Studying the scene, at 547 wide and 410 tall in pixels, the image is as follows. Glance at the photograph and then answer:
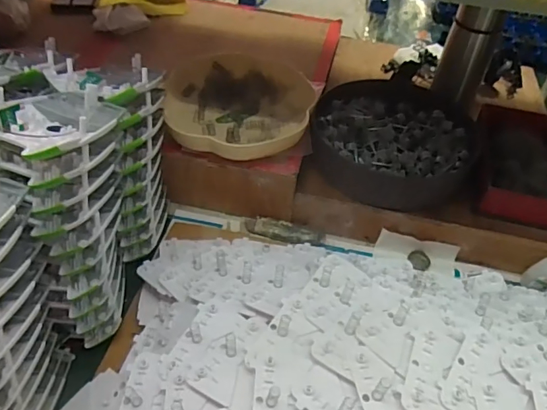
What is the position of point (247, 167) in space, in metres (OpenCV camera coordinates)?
(-0.032, -0.045, 0.559)

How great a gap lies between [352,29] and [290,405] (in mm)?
879

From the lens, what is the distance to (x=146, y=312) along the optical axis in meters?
0.497

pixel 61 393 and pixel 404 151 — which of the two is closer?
pixel 61 393

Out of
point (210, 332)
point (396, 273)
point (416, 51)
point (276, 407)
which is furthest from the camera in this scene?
point (416, 51)

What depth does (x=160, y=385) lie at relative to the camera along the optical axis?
391mm

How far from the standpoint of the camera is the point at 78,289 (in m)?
0.443

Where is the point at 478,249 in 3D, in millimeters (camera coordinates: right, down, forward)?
(252, 55, 575)

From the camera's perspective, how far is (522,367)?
374mm

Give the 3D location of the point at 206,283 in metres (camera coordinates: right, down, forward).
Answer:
(-0.068, 0.081, 0.481)

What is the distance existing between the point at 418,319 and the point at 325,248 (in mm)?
183

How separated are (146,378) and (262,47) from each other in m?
0.529

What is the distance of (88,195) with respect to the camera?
402mm

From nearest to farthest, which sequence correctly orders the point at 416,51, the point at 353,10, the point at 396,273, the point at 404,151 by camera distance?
1. the point at 396,273
2. the point at 404,151
3. the point at 416,51
4. the point at 353,10

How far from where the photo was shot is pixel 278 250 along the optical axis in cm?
57.4

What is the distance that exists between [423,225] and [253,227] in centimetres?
21.3

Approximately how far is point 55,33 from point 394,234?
2.023 ft

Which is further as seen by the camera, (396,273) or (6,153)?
(396,273)

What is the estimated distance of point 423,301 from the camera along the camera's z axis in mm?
442

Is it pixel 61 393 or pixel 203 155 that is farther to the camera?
pixel 203 155

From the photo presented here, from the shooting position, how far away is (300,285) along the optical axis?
1.549ft

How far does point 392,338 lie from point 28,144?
1.091 feet

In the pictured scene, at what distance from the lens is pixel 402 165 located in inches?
23.03
